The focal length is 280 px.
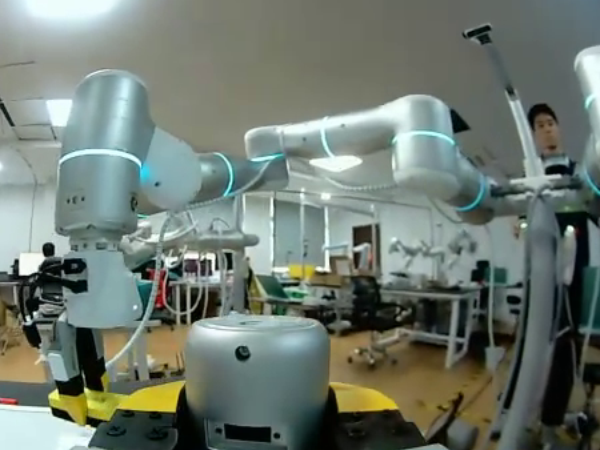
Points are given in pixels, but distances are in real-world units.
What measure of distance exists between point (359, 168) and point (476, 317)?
2917mm

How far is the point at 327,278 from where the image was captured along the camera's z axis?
4.254 metres

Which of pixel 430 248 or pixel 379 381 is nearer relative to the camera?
pixel 379 381

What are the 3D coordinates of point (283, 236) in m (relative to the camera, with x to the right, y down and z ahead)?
(-0.296, 0.202, 5.034)

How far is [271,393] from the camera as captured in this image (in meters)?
0.067

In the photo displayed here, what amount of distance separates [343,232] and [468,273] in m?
2.561

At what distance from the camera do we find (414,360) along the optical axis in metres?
2.615

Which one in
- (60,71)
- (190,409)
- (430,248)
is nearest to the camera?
(190,409)

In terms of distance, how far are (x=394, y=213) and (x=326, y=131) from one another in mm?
4899

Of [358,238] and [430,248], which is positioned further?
[358,238]

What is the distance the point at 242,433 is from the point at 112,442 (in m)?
0.038

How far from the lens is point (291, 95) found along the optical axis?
2.615m

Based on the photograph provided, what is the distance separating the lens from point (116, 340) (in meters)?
2.662

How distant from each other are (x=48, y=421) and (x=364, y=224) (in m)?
5.678

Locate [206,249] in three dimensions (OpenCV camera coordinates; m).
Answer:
(-0.617, 0.156, 1.785)

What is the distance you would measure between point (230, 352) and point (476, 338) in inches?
141.70

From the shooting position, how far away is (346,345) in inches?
132.14

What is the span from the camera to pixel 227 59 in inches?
78.56

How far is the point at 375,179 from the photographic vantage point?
4943 millimetres

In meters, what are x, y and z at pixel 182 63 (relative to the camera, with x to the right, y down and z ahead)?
(-0.919, -1.408, 1.946)

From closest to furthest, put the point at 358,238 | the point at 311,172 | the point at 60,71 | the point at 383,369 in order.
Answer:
1. the point at 60,71
2. the point at 383,369
3. the point at 311,172
4. the point at 358,238

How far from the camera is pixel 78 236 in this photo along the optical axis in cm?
21.5

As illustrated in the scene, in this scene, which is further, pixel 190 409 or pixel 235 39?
pixel 235 39
